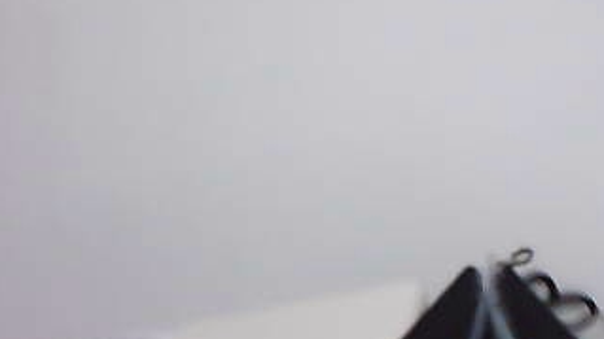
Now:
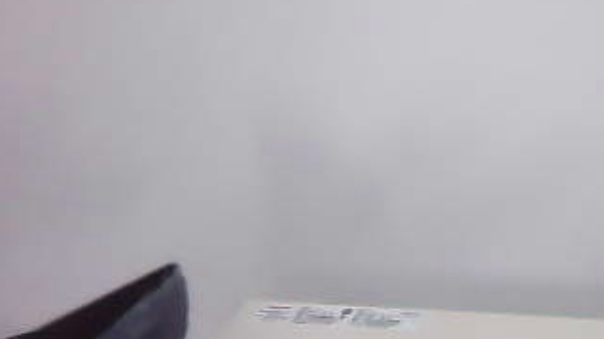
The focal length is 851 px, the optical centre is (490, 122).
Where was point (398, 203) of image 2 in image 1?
[149, 260]
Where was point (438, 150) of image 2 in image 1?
[188, 192]
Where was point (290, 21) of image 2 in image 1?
[16, 79]
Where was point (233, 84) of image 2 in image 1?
out of view
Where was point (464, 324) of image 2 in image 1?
[222, 317]
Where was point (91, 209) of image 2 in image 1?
out of view
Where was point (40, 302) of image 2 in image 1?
out of view
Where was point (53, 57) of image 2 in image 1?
out of view
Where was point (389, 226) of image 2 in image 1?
[141, 289]
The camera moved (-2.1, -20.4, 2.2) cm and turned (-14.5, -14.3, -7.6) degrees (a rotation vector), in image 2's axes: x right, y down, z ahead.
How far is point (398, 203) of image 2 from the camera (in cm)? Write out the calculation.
In image 1: (149, 260)
Lens distortion: small
With the camera's turn undone = (149, 260) rotated by (14.5, 14.3, 7.6) degrees = (378, 11)
Shift in y = 11 - 203 = -192 px
Pixels from centre = 11 - 122 = -111 px
Depth = (focal length * move down - pixels from centre * move ahead) / shift = (851 * (-20.4) - (-111) * 2.2) / (-192) = (-17360.4 - (-244.2)) / (-192) = -17116.2 / (-192) = 89.1 cm
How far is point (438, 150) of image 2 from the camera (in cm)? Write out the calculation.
In image 1: (188, 192)
Lens distortion: small
With the camera's turn undone = (188, 192) rotated by (14.5, 14.3, 7.6) degrees = (417, -49)
Shift in y = -49 - 150 = -199 px
Pixels from centre = -49 - 122 = -171 px
Depth = (focal length * move down - pixels from centre * move ahead) / shift = (851 * (-20.4) - (-171) * 2.2) / (-199) = (-17360.4 - (-376.2)) / (-199) = -16984.2 / (-199) = 85.3 cm
